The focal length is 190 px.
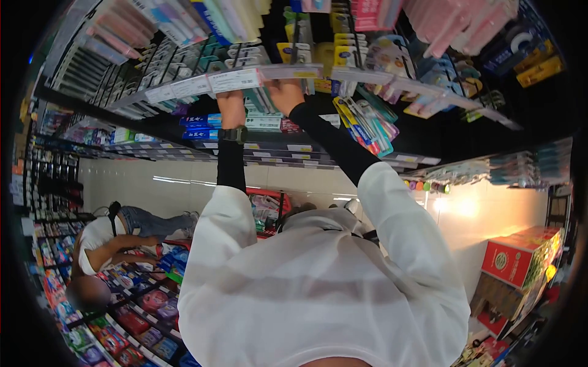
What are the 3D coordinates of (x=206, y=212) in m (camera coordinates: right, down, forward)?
(-0.206, 0.082, 0.386)

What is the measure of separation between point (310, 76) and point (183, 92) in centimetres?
25.4

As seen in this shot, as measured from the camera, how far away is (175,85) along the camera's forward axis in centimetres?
29.6

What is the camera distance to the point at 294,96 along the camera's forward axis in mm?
353

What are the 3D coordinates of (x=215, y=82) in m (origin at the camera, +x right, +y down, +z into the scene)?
(-0.150, -0.170, 0.288)

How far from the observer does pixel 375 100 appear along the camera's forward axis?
0.723m

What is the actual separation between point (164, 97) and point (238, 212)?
0.317 meters

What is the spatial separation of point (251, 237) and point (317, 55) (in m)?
0.555

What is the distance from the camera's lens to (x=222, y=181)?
0.403 m

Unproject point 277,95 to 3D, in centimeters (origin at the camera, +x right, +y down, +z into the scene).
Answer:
(-4.0, -15.9, 35.0)

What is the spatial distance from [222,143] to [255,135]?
1.260 feet

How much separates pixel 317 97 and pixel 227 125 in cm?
46.0

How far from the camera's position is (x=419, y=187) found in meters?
1.253

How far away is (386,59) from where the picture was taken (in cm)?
33.4

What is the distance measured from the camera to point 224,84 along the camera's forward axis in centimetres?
29.2

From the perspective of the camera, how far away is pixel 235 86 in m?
0.296

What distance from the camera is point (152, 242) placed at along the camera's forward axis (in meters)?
0.882
